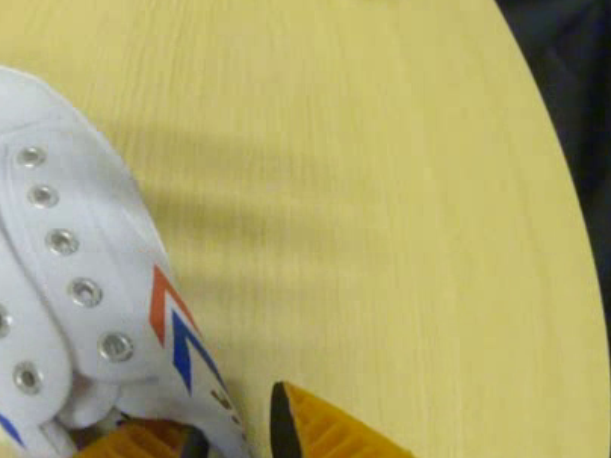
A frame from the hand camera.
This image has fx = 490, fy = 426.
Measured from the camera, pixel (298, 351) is 0.184 m away.
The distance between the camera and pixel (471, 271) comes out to 0.241 m.
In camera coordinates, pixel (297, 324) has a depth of 0.189 m.
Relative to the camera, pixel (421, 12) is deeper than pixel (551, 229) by 0.056 m.
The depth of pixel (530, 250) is 0.269 m.
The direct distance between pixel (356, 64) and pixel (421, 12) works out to 0.120 m.
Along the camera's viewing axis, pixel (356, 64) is 0.280 m out.
